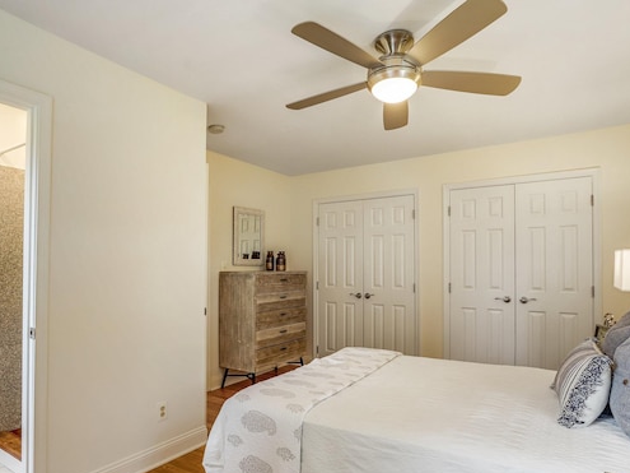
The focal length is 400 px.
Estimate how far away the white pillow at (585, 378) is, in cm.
164.3
